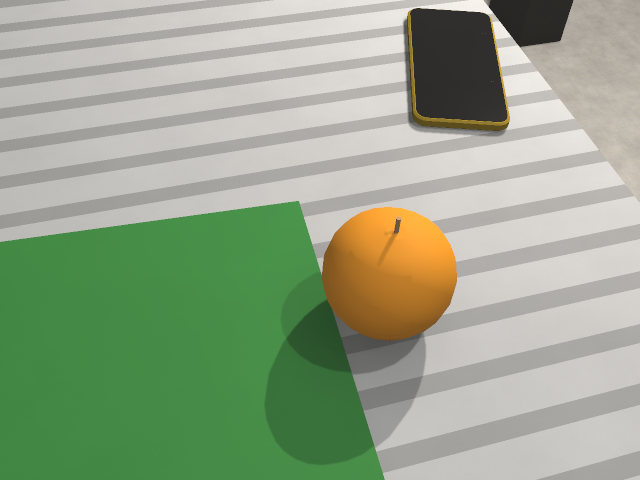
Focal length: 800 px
the spot at [579, 159] z-depth:
57 cm
the phone seen at [455, 70] depth:
62 cm
the phone seen at [455, 70] / the spot at [422, 114] distance:
6 cm
